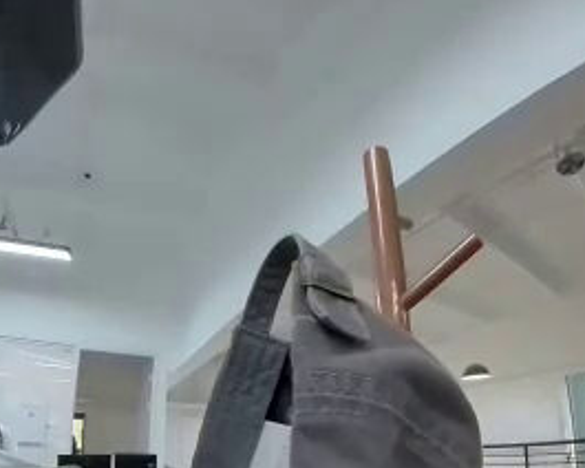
Compute the depth of the point at (491, 400) in camera coordinates. Answer in centimeters. A rough figure will do. Answer in a sentence.
=> In camera coordinates, the point at (491, 400) has a depth of 478 cm.
Estimate the distance between the camera and the point at (204, 149). Answer in centimeters. A rough figure will do. Answer in a sentence.
=> The image puts the point at (204, 149) at a depth of 312 cm.
Depth of the point at (347, 109) from the viewer? Answer in centimeters. A rough figure will do. Answer in a sentence.
=> The distance between the lens and the point at (347, 109) is 166 cm.
The point at (177, 133): more than 740 cm from the lens or not? Reply YES or NO.
=> NO
So how far away from us is the point at (301, 376) in this picture? Answer in centimeters. A rough figure will do. Answer in a sentence.
=> The camera is separated from the point at (301, 376) by 10 cm.
Please tell me the depth of the point at (51, 221) as seen from the camera. Answer in centimeters. A rough figure will do. Answer in a sentence.
=> The image puts the point at (51, 221) at a depth of 358 cm.
what depth is the point at (206, 259) at
Answer in centimeters. A rough figure will do. Tell me briefly.
=> The point at (206, 259) sits 333 cm from the camera.
Let me check the distance from the point at (177, 133) to the point at (301, 376). Answer in centimeters. A rough figure will do. Answer in a sentence.
=> The real-world distance between the point at (177, 133) and the point at (301, 376) is approximately 318 cm.
